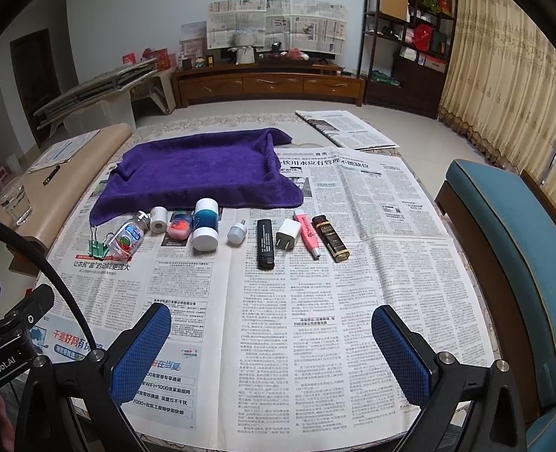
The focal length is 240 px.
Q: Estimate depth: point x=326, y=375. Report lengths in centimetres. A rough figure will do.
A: It's 21 centimetres away.
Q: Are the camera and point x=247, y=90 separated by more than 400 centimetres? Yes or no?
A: no
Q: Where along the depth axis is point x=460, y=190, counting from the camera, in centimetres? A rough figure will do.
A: Somewhere near 70 centimetres.
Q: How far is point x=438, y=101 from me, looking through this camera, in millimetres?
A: Depth: 2015 millimetres.
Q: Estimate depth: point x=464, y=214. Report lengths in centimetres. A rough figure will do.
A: It's 71 centimetres away.
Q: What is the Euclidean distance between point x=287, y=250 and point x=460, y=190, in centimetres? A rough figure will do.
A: Looks like 80 centimetres.
